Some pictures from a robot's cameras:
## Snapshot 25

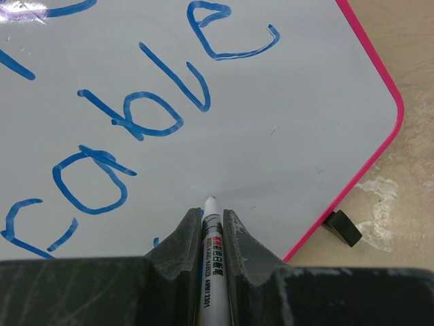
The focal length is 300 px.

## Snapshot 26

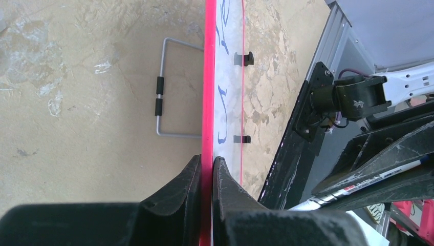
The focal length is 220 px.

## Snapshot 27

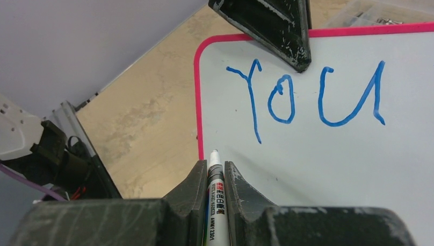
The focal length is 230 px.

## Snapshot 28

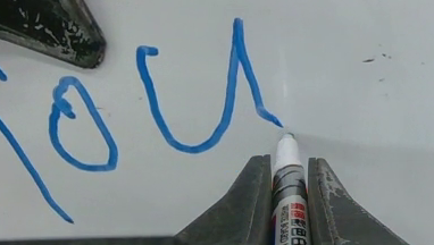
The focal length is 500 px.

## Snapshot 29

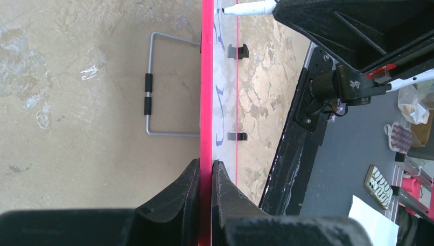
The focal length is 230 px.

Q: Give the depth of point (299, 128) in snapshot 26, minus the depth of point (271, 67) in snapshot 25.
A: 13.0 inches.
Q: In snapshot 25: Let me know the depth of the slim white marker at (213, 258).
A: 3.9 inches.
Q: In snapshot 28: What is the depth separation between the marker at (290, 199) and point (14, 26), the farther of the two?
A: 1.8 inches.
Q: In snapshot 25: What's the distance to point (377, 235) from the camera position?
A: 9.2 inches.
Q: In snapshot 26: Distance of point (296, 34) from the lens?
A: 20.4 inches.
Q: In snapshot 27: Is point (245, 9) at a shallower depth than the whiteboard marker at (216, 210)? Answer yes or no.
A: No.
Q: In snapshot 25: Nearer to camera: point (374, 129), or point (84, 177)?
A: Point (84, 177).
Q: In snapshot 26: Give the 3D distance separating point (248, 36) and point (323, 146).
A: 13.0 inches.
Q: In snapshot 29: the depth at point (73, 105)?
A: 11.4 inches.
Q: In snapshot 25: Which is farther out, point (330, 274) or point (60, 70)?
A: Point (60, 70).
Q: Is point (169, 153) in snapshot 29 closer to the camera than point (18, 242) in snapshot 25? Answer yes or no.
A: No.
